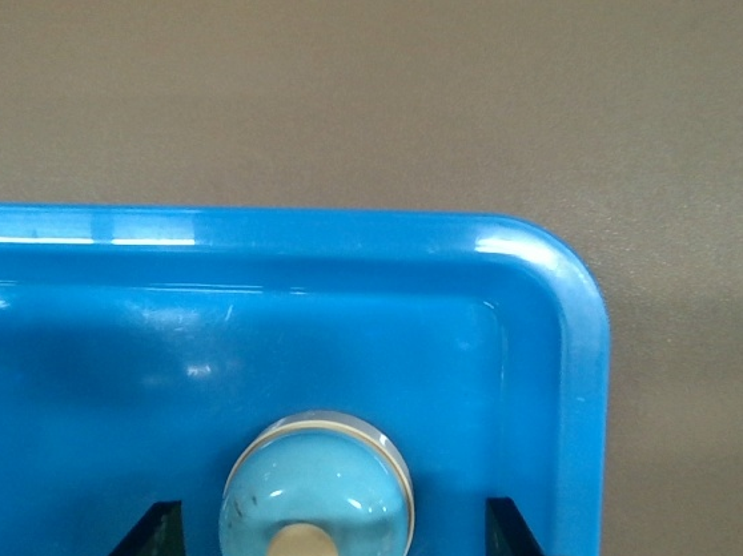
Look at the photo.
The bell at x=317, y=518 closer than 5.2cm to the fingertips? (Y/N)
Y.
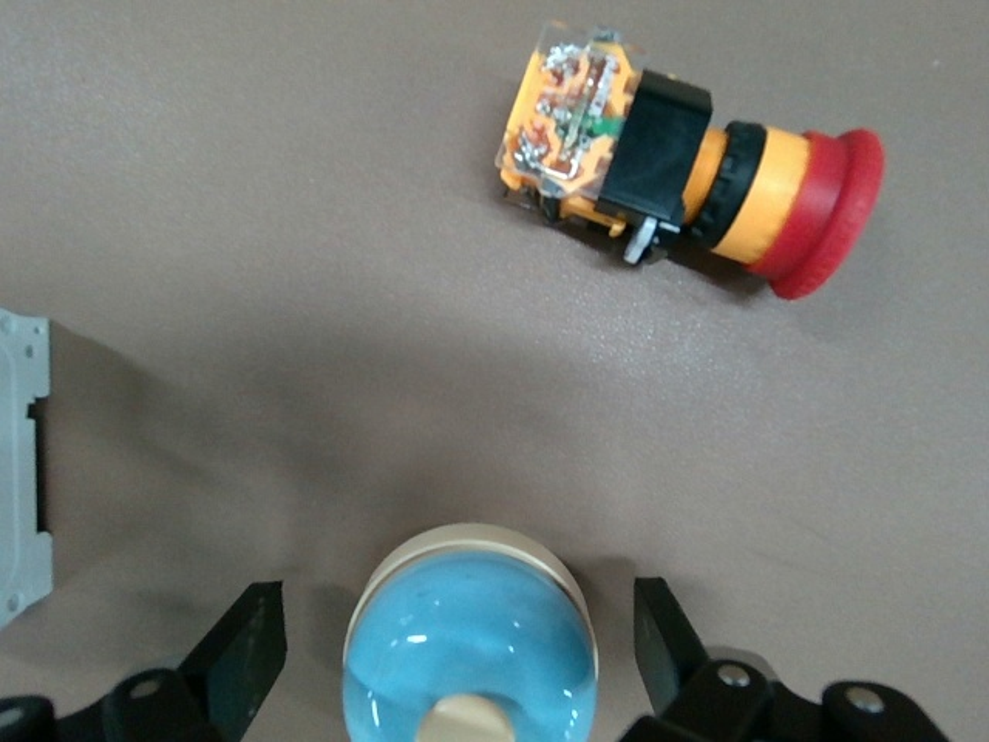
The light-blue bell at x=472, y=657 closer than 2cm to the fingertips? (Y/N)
N.
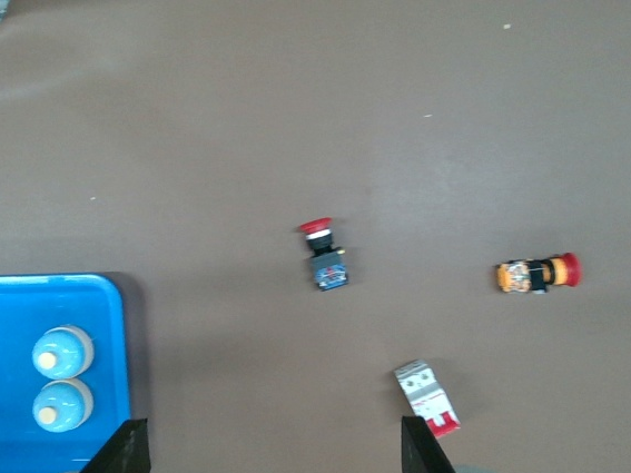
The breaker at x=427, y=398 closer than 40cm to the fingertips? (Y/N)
Y.
